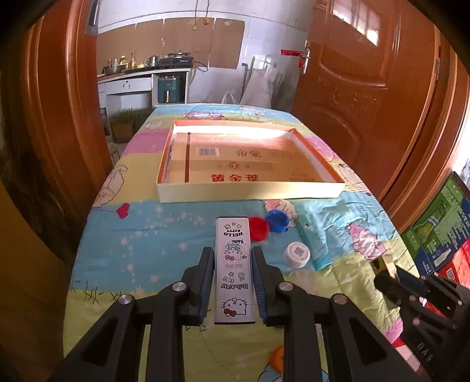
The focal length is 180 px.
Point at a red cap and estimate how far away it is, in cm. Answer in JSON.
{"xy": [258, 228], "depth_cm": 21.5}
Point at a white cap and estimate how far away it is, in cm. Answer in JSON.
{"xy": [297, 254], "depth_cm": 18.7}
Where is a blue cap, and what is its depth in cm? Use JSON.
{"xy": [277, 220], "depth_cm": 22.5}
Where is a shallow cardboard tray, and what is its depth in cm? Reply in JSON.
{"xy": [250, 192], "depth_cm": 24.5}
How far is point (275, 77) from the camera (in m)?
1.255
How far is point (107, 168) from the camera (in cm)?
25.3
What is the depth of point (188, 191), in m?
0.223
